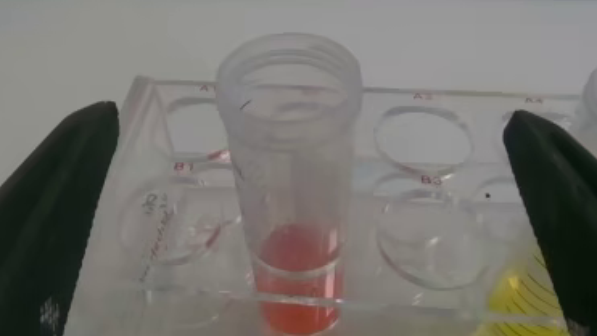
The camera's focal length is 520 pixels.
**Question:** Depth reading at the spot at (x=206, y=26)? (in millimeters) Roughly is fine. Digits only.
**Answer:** 327

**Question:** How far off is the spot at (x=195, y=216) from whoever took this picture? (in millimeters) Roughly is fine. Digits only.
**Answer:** 226

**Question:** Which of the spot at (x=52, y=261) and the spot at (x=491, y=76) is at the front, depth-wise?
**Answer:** spot at (x=52, y=261)

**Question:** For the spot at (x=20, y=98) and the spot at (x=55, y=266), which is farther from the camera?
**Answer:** spot at (x=20, y=98)

